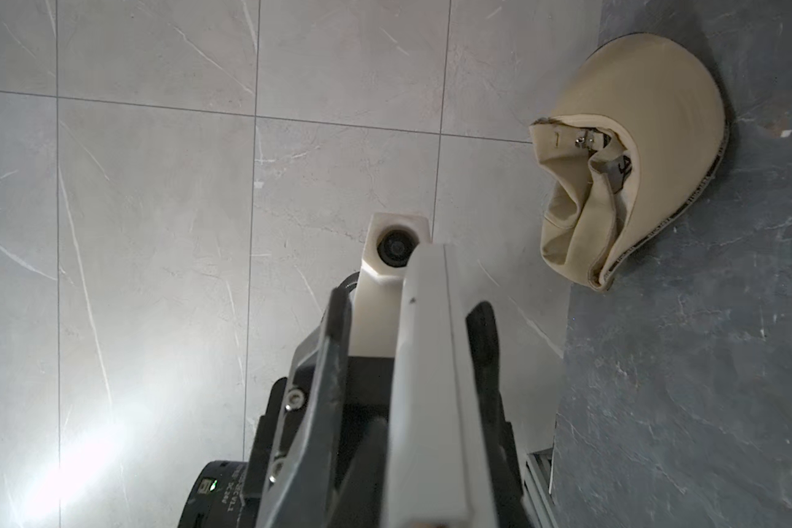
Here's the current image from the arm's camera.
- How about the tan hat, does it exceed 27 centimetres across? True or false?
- false
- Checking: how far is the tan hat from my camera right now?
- around 36.5 centimetres
